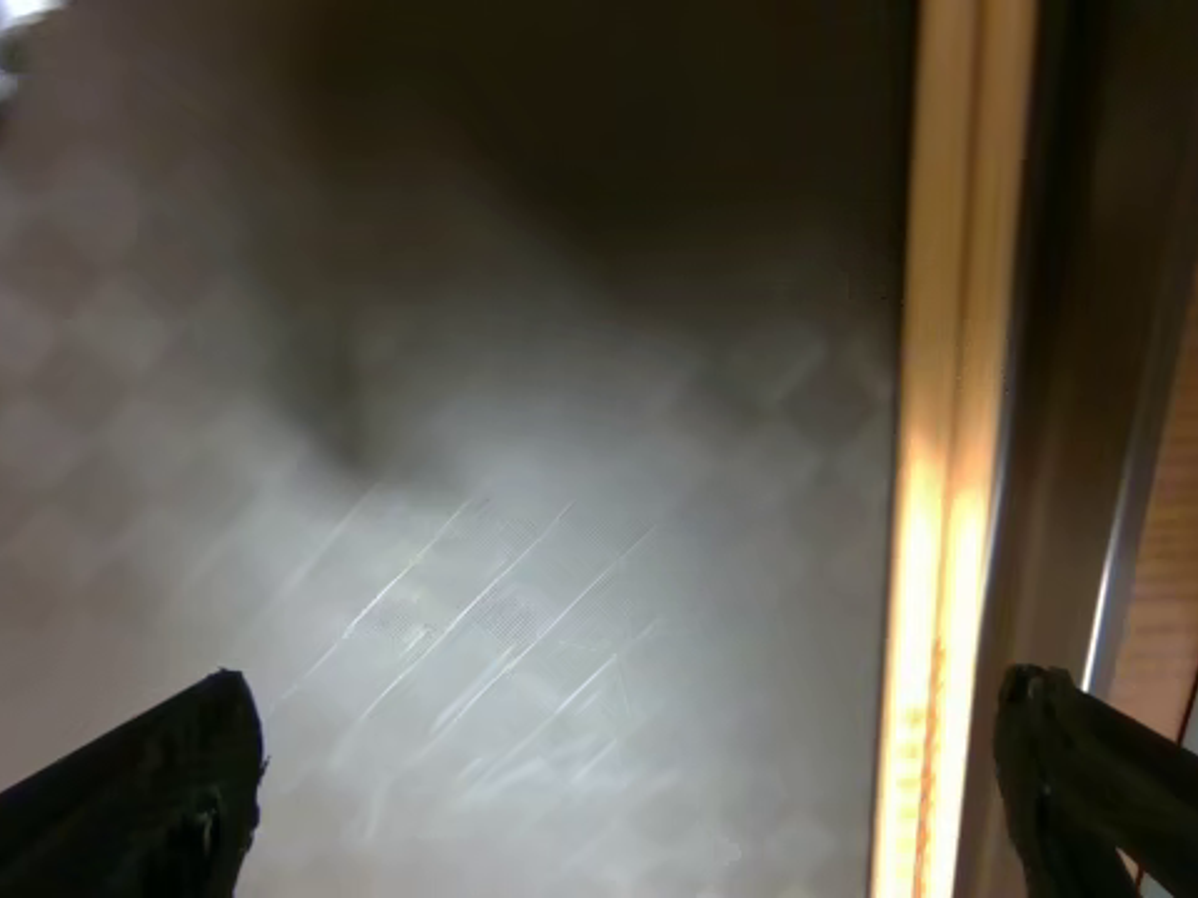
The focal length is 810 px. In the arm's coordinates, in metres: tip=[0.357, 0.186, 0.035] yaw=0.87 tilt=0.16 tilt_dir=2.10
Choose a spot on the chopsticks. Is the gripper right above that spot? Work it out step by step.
Chopsticks: pixel (947, 375)
Where the gripper would land: (595, 576)
Offset right in the picture ≈ 0.057 m
Offset up in the picture ≈ 0.035 m
Picture right, in the arm's axes = (cos(yaw), sin(yaw)) = (cos(0.87), sin(0.87)) = (0.645, 0.764)
Picture up, in the arm's axes = (-sin(yaw), cos(yaw)) = (-0.764, 0.645)
Move = offset right * picture right + offset up * picture up = 0.057 * (0.645, 0.764) + 0.035 * (-0.764, 0.645) = (0.010, 0.066) m
Target = tip + move = (0.357, 0.186) + (0.010, 0.066) = (0.367, 0.252) m
Length of the move = sqrt(0.010^2 + 0.066^2) = 0.067 m
Lined up (within 0.02 m)? 0.067 >= 0.02, so no
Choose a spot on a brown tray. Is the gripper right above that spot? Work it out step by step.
Brown tray: pixel (443, 500)
Where the gripper would land: (595, 576)
Offset right in the picture ≈ -0.025 m
Offset up in the picture ≈ 0.014 m
Picture right, in the arm's axes = (cos(yaw), sin(yaw)) = (cos(0.87), sin(0.87)) = (0.645, 0.764)
Picture up, in the arm's axes = (-sin(yaw), cos(yaw)) = (-0.764, 0.645)
Move = offset right * picture right + offset up * picture up = -0.025 * (0.645, 0.764) + 0.014 * (-0.764, 0.645) = (-0.027, -0.010) m
Target = tip + move = (0.357, 0.186) + (-0.027, -0.010) = (0.330, 0.176) m
Length of the move = sqrt((-0.027)^2 + (-0.010)^2) = 0.029 m
Lined up (within 0.02 m)? 0.029 >= 0.02, so no
